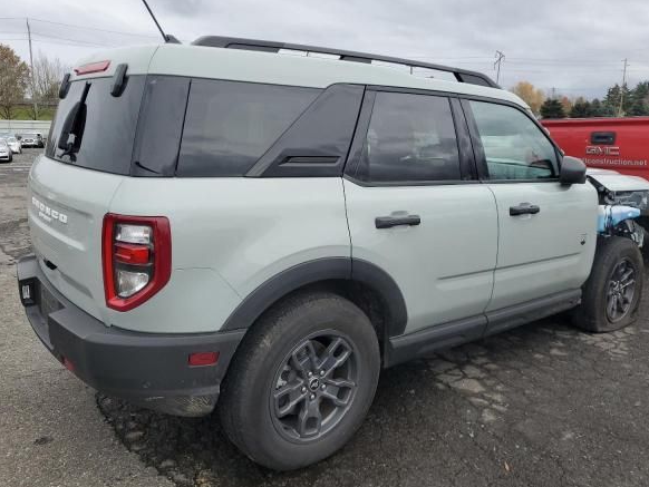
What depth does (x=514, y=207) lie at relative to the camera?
3279 millimetres

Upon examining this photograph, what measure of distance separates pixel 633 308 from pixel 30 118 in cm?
7562

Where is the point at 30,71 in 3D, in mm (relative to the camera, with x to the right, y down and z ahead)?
(-35855, -20962, 67569)

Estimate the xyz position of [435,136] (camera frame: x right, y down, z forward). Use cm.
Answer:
(62, -59, 303)

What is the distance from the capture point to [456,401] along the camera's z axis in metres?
3.26

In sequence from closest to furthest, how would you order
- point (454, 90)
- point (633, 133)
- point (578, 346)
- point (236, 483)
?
point (236, 483) < point (454, 90) < point (578, 346) < point (633, 133)

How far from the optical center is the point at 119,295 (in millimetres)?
2149

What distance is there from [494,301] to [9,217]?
29.6 feet

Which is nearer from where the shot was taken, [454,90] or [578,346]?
[454,90]

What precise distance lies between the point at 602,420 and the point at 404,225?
64.5 inches

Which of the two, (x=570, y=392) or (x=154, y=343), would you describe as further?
(x=570, y=392)

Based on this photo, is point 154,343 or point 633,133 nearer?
point 154,343

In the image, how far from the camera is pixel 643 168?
19.8 ft

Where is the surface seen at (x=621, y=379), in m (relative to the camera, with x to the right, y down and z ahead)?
(1.96, 0.90, 3.57)

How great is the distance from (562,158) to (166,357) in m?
2.96

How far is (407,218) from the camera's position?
2713 mm

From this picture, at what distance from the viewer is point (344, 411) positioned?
8.87ft

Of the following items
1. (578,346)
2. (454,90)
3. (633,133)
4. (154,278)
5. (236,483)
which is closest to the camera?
(154,278)

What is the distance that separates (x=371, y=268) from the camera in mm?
2609

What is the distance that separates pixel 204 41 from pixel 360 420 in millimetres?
1954

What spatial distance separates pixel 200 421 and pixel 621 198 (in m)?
3.84

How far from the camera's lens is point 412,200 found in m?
2.78

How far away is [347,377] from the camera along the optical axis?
2.73 metres
